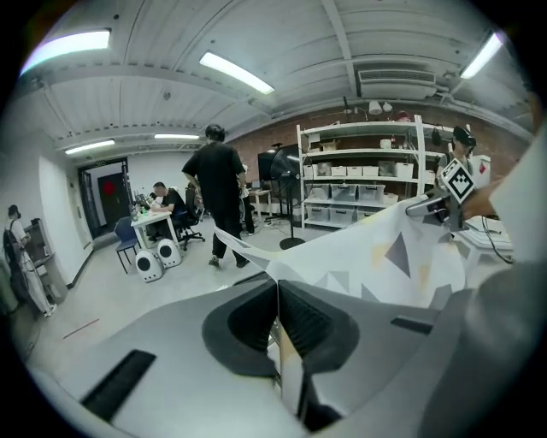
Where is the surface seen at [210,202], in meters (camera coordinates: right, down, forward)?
(-0.665, -0.167, 1.237)

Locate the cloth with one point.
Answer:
[376, 252]

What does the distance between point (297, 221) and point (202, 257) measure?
1892mm

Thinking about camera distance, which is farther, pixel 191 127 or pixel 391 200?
pixel 191 127

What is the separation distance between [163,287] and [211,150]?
1.676m

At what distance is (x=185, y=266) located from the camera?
5.181 feet

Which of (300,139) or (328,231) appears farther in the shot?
(328,231)

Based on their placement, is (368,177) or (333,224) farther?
(333,224)

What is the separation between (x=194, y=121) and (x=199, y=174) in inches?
112.32

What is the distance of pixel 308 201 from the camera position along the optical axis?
7.756 ft

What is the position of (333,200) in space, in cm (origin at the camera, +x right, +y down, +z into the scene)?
(101.1, -31.1, 210.3)

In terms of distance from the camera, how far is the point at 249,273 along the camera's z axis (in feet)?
4.836

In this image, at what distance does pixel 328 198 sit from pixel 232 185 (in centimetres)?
173.3

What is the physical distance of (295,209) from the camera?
2.589 m

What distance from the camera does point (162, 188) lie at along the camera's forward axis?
1.741 metres

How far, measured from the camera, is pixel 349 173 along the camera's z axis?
1.823 m

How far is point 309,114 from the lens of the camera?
2337mm

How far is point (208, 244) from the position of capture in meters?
2.231
